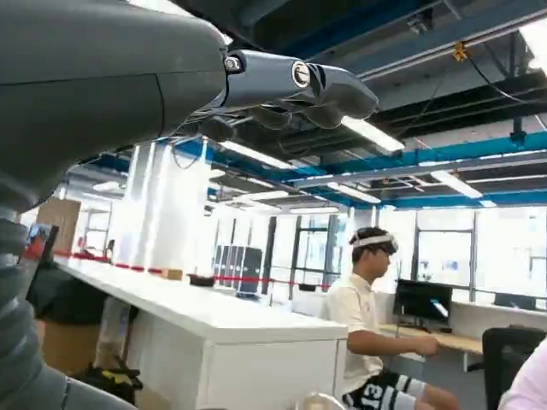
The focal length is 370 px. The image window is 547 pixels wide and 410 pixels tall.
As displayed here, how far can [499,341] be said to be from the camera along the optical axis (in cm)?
65.4

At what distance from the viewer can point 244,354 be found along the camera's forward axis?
377 millimetres

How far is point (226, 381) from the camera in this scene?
14.29 inches

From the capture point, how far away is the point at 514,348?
0.648m

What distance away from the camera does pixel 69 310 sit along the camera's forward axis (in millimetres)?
837

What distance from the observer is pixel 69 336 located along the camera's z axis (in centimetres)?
83.9

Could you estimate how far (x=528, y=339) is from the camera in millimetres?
651

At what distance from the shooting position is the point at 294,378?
1.355ft

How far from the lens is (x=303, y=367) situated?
1.385 ft
